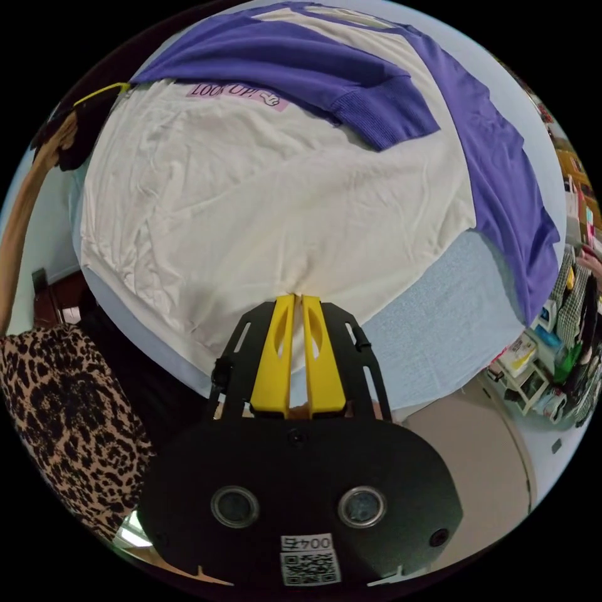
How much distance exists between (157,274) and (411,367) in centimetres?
40.7

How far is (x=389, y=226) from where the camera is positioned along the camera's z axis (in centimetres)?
15.6

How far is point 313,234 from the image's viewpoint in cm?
17.0

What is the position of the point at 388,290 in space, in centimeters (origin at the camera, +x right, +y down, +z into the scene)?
(10.3, -1.8, 18.3)

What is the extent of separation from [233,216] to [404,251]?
18.6 centimetres

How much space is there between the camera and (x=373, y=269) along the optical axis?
0.18m

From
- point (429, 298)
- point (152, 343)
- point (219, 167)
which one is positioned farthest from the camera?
point (152, 343)

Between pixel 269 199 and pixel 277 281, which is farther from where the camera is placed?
pixel 277 281

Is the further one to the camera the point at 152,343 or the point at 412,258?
the point at 152,343

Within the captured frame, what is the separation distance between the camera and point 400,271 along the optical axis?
17.2 cm

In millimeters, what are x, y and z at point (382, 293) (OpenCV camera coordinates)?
(97, -15, 186)

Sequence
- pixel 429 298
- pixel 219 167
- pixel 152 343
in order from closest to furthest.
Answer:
pixel 219 167, pixel 429 298, pixel 152 343

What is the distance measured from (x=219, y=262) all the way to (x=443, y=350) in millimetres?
342

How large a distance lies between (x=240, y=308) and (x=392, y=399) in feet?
0.98

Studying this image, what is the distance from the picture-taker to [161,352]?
0.935 ft

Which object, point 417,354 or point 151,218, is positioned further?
point 417,354

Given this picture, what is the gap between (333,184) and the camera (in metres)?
0.14

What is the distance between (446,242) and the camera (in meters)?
0.15

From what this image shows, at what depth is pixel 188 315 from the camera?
223 mm

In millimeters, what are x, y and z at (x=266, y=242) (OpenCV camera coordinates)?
(-34, -67, 177)

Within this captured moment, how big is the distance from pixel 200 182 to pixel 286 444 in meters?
0.24

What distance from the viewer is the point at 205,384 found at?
308 mm

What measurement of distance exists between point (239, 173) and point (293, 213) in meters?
0.07
